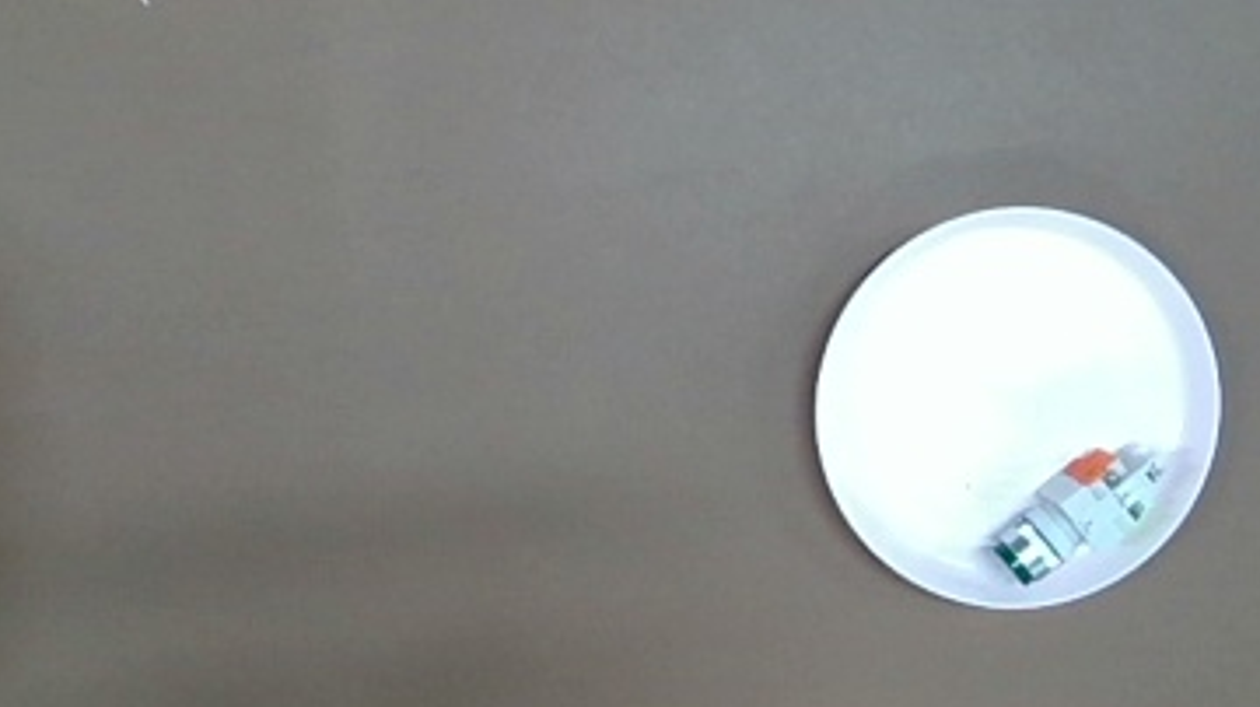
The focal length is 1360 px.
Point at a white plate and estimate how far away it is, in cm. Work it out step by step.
Location: (1020, 337)
Endpoints: (817, 407), (1219, 407)
Span in the image = 1219 - 817 = 402 px
Actual span ~ 18.5 cm
Distance = focal length * actual span / span in the image = 1360 * 18.5 / 402 = 62.6 cm
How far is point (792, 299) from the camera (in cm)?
63.6
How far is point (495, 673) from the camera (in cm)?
65.4
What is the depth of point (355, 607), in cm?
65.3
